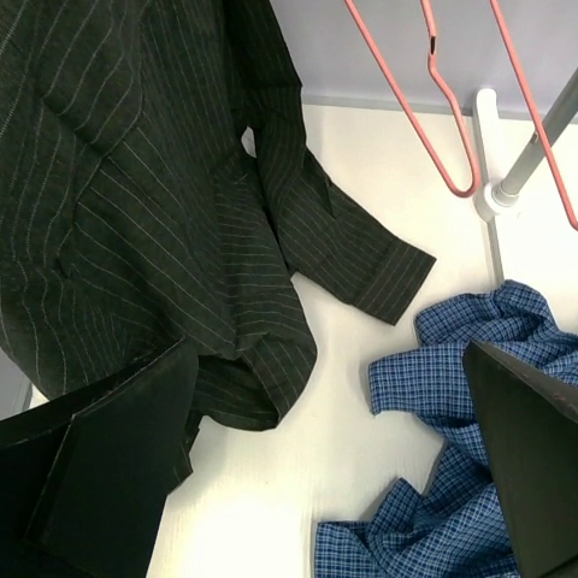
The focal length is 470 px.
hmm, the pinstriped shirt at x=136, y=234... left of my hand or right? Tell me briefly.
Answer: It's left for the pinstriped shirt at x=136, y=234.
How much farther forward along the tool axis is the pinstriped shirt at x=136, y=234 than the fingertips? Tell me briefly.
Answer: 12.4 centimetres along the approach axis.
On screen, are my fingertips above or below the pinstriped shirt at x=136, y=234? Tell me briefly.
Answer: The fingertips appear below the pinstriped shirt at x=136, y=234 in the picture.
